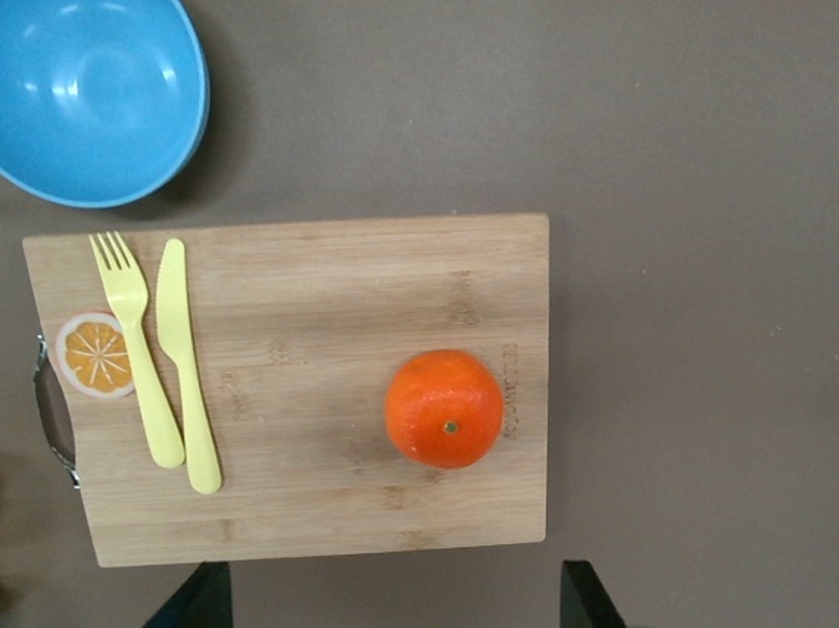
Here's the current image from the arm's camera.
Query: How broad is the orange near column 443, row 411 (cm)? Digits only.
Result: 7.2
Query: How far would I have to move to get from the orange near column 443, row 411 to the bamboo cutting board near column 312, row 309 in a straight line (cm)? Digits only.
Result: 11.1
